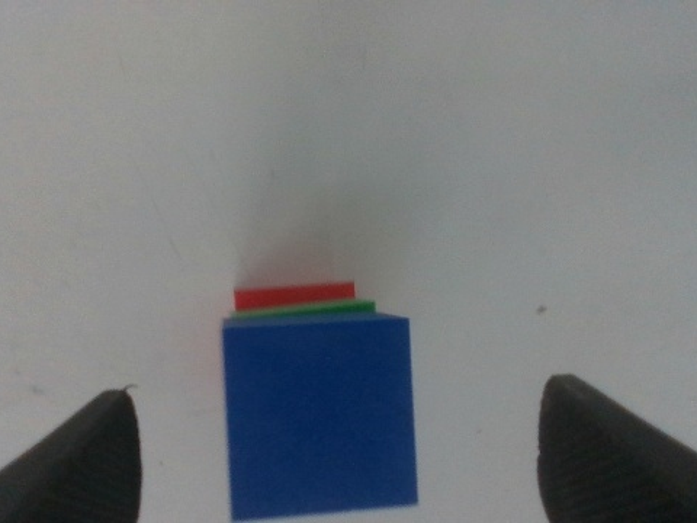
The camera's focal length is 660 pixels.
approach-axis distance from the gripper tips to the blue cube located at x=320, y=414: 53 mm.
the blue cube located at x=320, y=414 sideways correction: Left by 5 mm.
